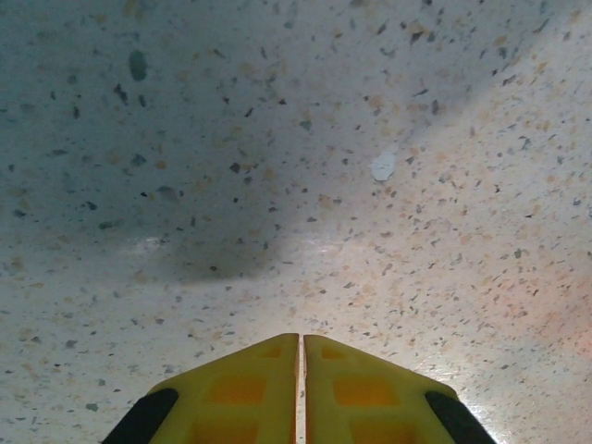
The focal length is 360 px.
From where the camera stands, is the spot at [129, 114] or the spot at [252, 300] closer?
the spot at [129, 114]

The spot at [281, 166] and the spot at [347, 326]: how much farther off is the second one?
3.7 cm

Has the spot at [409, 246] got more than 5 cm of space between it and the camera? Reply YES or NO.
YES

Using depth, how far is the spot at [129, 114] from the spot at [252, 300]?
6.1 cm

